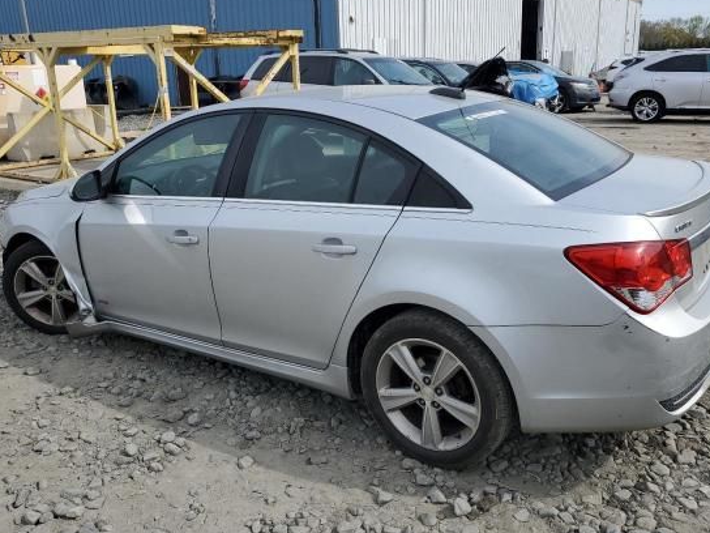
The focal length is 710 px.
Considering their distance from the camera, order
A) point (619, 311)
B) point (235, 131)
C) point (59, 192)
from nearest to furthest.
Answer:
1. point (619, 311)
2. point (235, 131)
3. point (59, 192)

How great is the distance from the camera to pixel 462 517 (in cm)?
274

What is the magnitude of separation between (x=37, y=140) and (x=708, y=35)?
2776 inches

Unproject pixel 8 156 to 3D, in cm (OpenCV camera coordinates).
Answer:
(-588, -187, 1231)

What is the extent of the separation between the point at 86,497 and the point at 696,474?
8.27ft

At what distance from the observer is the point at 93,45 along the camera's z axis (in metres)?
8.78

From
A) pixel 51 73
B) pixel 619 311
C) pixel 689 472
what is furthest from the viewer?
pixel 51 73

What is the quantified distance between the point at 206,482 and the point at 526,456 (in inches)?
54.3

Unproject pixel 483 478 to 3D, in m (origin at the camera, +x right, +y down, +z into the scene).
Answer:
(0.54, 0.89, 2.97)

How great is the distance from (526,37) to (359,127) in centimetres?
3553

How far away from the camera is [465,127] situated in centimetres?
314

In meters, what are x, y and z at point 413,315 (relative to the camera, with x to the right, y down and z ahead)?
(0.23, 0.20, 2.88)

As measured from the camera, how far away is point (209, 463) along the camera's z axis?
3.19 meters

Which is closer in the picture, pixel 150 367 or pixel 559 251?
pixel 559 251

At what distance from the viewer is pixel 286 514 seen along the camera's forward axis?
2.82 metres

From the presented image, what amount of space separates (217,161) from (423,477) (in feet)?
6.02

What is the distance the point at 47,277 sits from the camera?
4515mm

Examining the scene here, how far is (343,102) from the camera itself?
3322mm

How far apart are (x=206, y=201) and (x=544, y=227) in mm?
1730

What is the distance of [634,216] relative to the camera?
2557 mm

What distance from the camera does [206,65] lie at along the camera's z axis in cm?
2311

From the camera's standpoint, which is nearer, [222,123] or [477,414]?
[477,414]

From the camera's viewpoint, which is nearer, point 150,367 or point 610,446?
point 610,446
